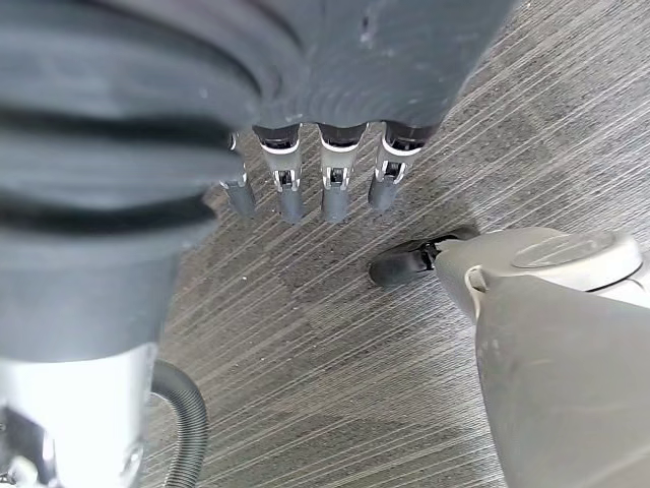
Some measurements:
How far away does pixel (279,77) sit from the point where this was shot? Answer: ~7.1 cm
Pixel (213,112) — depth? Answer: ~6.1 cm
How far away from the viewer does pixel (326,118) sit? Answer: ~9.3 cm
